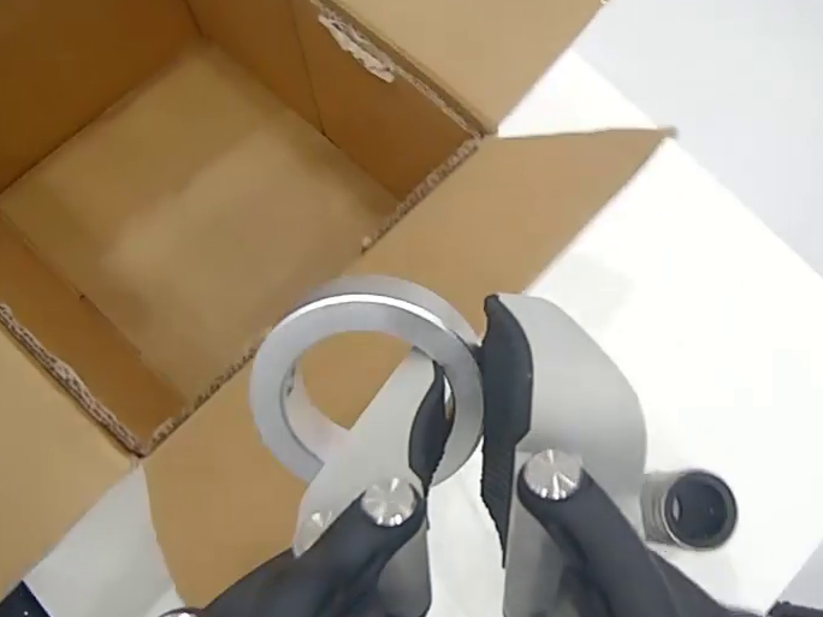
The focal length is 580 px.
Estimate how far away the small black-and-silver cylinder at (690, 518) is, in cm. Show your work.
Actual size: about 4.7 cm
Endpoints: (690, 470), (690, 549)
Size in the image = 549 - 470 = 79 px
Depth = focal length * actual size / size in the image = 580 * 4.7 / 79 = 34.5 cm
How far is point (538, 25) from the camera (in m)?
0.292
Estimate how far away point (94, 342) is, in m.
0.336
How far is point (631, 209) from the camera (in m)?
0.477
